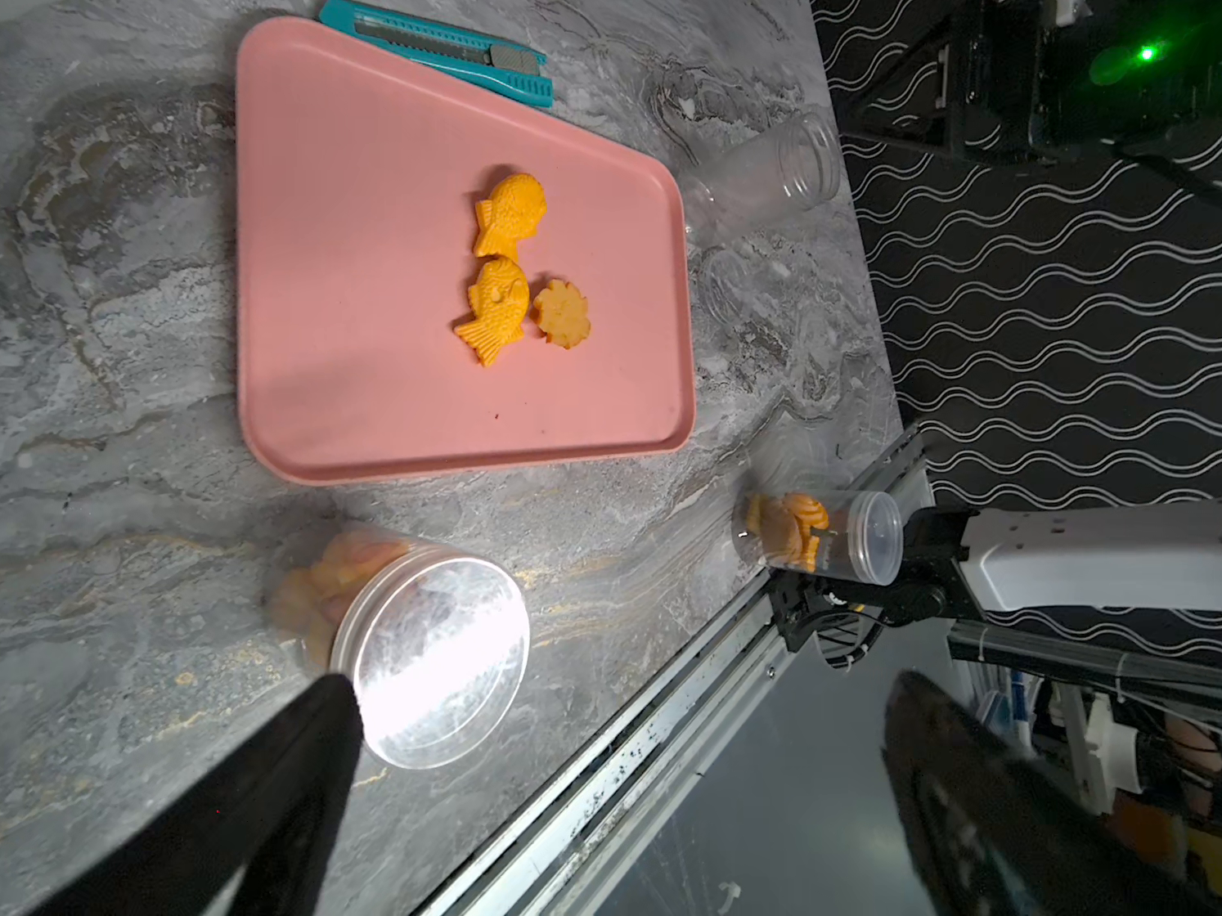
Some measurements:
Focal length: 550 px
Would placing the pink tray at [374, 144] require more free space than placing the silver lid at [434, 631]?
A: yes
B: no
=> A
Should I tell someone to clear more table space for the silver lid than for the pink tray at [374, 144]?
A: yes
B: no
=> B
